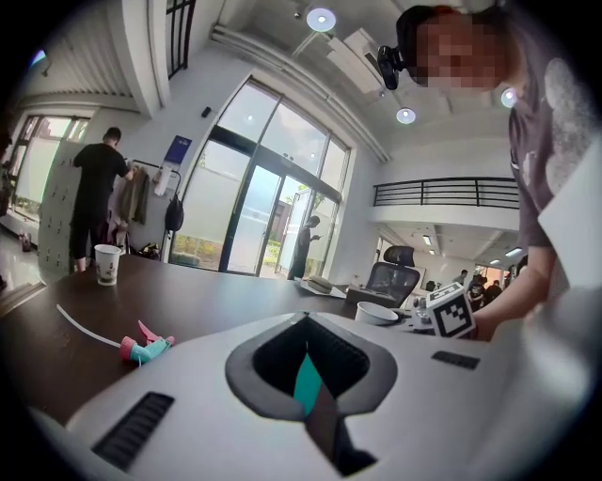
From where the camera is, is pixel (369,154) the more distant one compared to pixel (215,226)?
yes
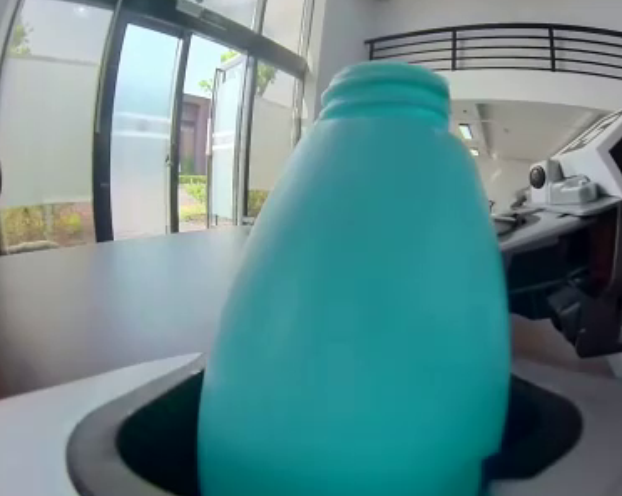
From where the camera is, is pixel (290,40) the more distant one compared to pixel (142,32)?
yes
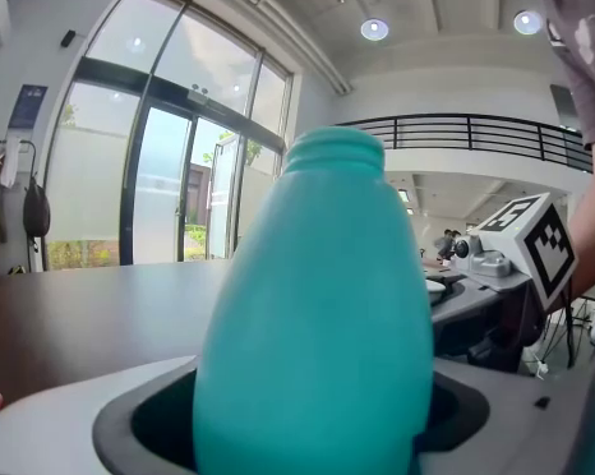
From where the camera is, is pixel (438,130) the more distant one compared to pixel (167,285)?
yes
